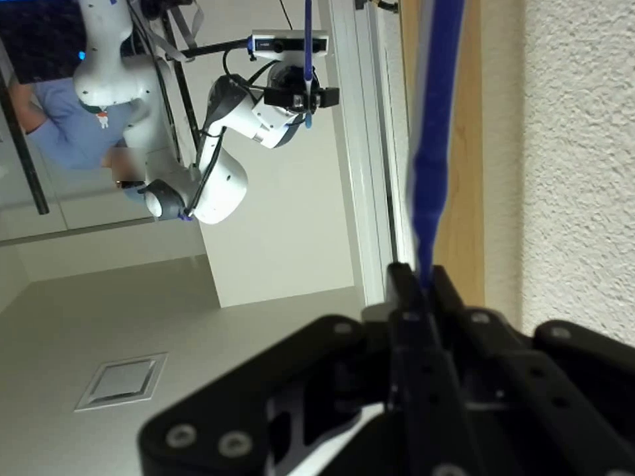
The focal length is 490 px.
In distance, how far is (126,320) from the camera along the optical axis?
118.31 inches

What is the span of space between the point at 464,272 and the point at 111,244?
11.637 ft

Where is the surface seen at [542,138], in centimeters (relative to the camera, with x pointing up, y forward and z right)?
(8.5, 41.0, 19.3)

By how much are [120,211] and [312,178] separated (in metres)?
1.571

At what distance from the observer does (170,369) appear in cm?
247.1

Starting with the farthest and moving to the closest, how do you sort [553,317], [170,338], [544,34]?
[170,338] → [553,317] → [544,34]

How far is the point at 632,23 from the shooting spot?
0.932 feet

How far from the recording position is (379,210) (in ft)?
7.267

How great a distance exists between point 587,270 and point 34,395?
2775 millimetres

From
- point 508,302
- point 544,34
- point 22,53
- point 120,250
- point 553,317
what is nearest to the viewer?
point 544,34

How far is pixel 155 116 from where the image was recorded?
1435mm

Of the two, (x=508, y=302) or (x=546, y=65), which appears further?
(x=508, y=302)

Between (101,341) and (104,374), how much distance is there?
34.9 centimetres

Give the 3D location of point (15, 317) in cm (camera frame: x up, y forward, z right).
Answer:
(-53.0, 329.7, -199.9)

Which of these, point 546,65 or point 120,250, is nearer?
point 546,65

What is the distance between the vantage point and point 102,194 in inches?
131.90

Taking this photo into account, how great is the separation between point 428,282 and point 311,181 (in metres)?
2.448

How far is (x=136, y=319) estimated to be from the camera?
2999 millimetres

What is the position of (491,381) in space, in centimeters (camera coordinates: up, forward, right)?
(-3.1, 10.3, 3.8)

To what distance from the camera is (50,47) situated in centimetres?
151.1

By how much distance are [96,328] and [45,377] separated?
423 millimetres

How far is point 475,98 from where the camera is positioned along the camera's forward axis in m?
0.429

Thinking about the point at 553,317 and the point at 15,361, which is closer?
the point at 553,317
